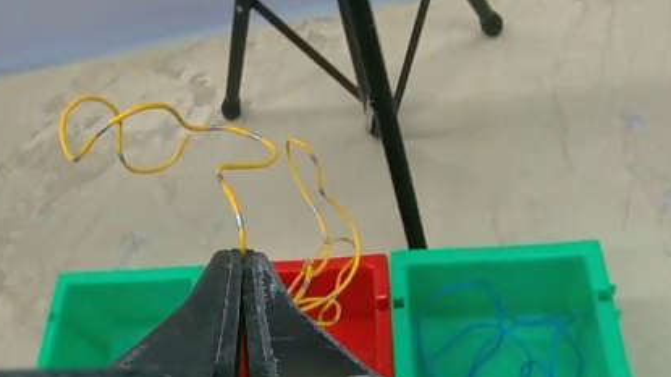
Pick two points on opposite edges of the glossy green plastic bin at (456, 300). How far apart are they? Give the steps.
Real span ≈ 12.0 cm
Opposite edges: (394, 325), (618, 314)
Span in the image = √((618 − 394)² + (325 − 314)²) = 224 px
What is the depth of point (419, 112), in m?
0.545
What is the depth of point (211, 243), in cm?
53.9
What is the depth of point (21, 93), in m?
0.731
